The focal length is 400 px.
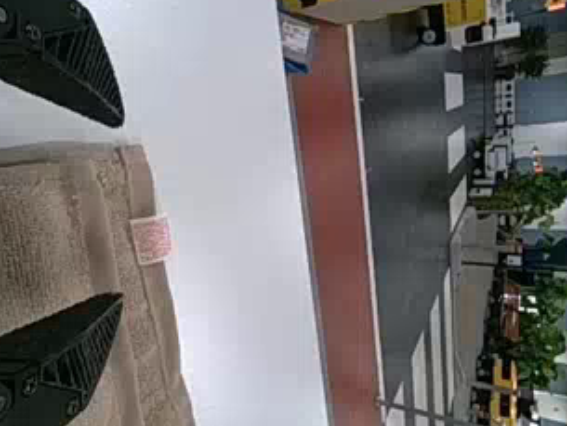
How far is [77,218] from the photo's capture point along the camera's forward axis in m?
0.197

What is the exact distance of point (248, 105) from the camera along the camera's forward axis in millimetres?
321

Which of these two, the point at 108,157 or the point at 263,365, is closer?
the point at 108,157

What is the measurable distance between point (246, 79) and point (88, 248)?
18.4cm

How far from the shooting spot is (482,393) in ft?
24.271

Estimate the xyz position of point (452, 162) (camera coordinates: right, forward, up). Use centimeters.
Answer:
(259.5, 621.6, 77.3)

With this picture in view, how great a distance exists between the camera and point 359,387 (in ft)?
9.735

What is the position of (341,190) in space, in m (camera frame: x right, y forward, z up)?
(0.362, 2.559, 0.142)

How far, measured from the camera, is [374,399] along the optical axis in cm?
324.7

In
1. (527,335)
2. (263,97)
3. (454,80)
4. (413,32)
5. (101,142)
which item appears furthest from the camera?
(527,335)

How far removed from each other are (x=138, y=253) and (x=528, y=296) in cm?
1251.4

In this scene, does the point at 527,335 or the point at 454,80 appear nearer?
the point at 454,80

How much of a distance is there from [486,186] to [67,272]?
361.95 inches

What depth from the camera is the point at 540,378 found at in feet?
27.687

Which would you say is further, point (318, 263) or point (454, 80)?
point (454, 80)

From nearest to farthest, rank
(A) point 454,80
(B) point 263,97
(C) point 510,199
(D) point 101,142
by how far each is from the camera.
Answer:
(D) point 101,142, (B) point 263,97, (A) point 454,80, (C) point 510,199

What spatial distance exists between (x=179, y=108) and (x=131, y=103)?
3.8cm

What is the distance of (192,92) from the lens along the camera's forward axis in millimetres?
269

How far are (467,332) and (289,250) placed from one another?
303.47 inches

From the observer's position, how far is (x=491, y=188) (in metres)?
8.270

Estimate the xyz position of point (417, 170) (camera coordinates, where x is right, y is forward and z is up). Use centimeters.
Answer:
(142.5, 431.9, 45.8)

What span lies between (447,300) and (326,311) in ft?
12.975

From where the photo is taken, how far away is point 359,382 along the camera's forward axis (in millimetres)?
2959
